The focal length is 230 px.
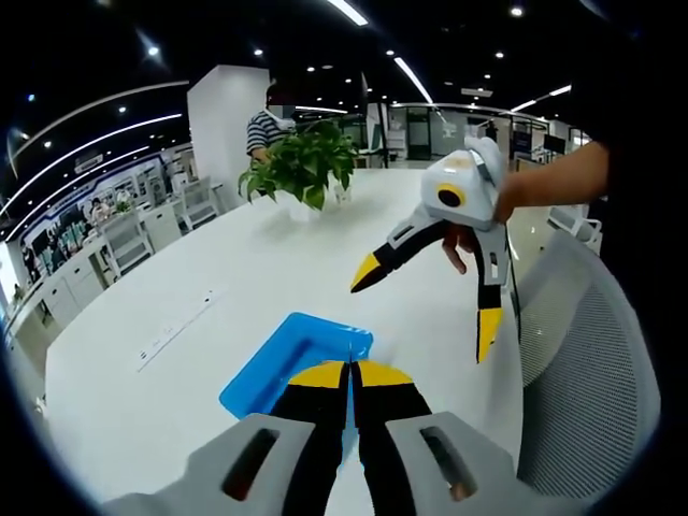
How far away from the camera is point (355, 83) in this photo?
3.968 m

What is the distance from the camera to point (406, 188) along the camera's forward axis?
42.82 inches

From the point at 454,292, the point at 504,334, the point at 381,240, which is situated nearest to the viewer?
the point at 504,334

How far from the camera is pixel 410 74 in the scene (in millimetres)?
3526

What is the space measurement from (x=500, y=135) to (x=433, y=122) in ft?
6.236

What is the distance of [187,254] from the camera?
66.5 cm

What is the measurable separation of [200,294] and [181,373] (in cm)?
23.0

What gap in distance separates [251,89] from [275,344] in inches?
147.24

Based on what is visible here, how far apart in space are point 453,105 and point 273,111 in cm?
566.7

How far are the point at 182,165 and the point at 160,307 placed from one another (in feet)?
17.782

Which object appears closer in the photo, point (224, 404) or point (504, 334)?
point (224, 404)

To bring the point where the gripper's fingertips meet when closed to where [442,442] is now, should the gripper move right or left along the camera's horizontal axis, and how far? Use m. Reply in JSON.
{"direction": "right", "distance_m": 0.023}

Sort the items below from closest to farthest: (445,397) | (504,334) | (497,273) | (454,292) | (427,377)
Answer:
1. (497,273)
2. (445,397)
3. (427,377)
4. (504,334)
5. (454,292)

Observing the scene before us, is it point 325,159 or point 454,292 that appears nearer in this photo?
point 454,292

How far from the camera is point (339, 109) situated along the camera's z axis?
4827mm

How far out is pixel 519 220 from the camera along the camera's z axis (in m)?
2.639

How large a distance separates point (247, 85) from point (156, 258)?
3.222 metres

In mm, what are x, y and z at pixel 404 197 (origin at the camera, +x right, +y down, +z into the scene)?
(241, -270, 950)

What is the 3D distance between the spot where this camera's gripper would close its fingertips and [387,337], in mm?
220

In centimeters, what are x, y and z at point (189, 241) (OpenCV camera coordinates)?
(-66.6, -7.4, 77.8)

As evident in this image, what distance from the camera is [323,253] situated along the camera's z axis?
56.9 centimetres

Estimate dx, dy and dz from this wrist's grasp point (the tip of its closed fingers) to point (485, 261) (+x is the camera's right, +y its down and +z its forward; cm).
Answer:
(12.4, -5.6, 7.1)

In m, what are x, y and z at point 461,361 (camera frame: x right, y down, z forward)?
(0.153, 0.140, 0.261)

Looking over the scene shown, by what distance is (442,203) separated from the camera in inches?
7.80

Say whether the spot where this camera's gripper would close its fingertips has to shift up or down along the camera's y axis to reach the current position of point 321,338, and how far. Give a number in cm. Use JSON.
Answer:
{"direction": "down", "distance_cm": 5.3}

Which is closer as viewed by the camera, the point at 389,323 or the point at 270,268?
the point at 389,323

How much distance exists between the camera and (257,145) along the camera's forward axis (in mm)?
1280
